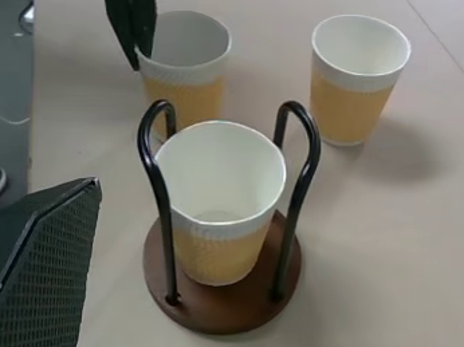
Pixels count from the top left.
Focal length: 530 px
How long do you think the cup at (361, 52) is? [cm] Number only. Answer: 10.1
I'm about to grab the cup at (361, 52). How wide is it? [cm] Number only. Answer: 6.0
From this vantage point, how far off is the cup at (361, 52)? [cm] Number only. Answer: 42.2
